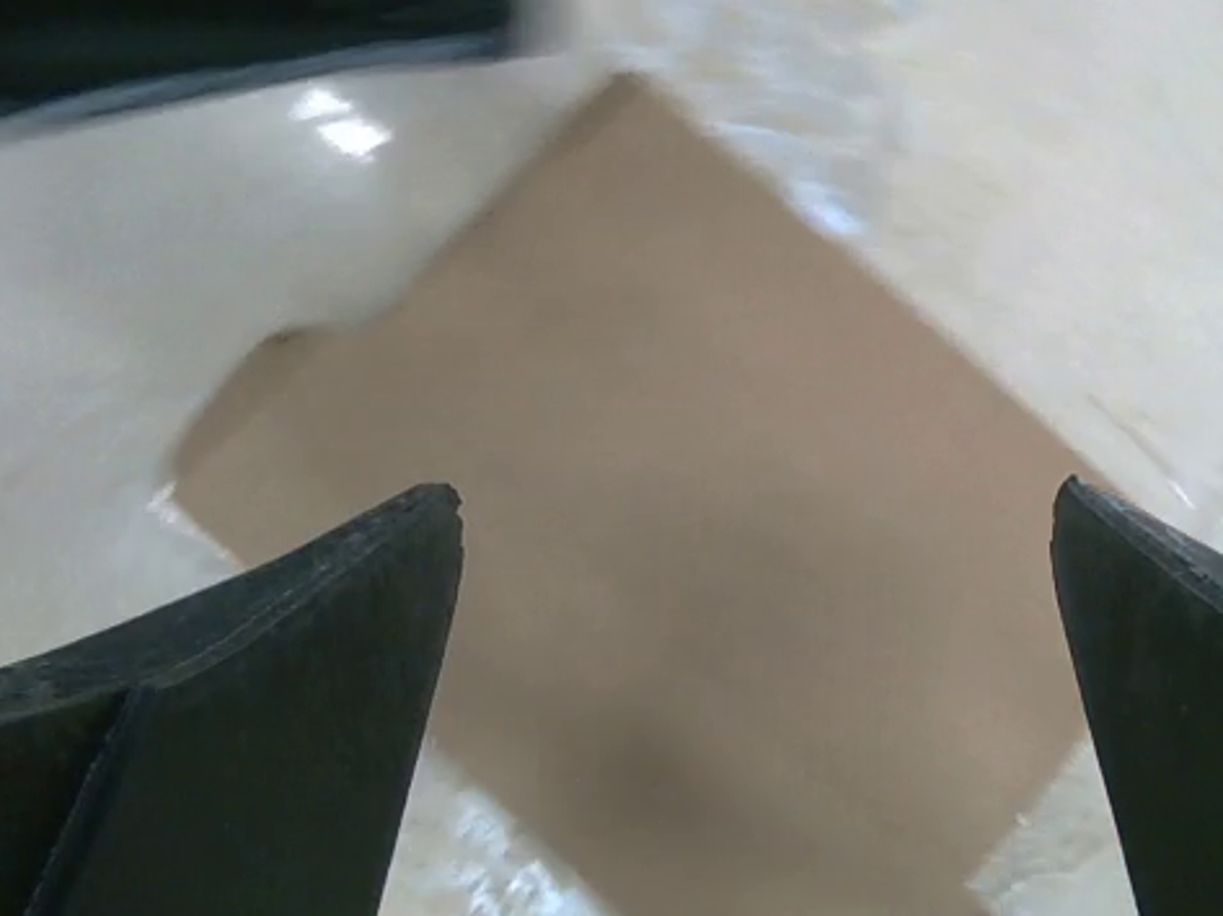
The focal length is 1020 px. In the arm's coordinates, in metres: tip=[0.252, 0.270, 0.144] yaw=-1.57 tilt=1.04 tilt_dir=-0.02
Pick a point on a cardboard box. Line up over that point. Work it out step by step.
Cardboard box: pixel (761, 679)
Where the gripper would land: (745, 521)
Gap right in the picture ~ 0.004 m
Gap up in the picture ~ -0.033 m
Picture right, in the arm's axes = (cos(yaw), sin(yaw)) = (cos(-1.57), sin(-1.57)) = (0.001, -1.000)
Picture up, in the arm's axes = (-sin(yaw), cos(yaw)) = (1.000, 0.001)
Move = gap right * picture right + gap up * picture up = 0.004 * (0.001, -1.000) + (-0.033) * (1.000, 0.001) = (-0.033, -0.004) m
Target = tip + move = (0.252, 0.270) + (-0.033, -0.004) = (0.219, 0.266) m
Length of the move = sqrt((-0.033)**2 + (-0.004)**2) = 0.033 m
Lined up before moving (within 0.02 m)? 0.033 >= 0.02, so no
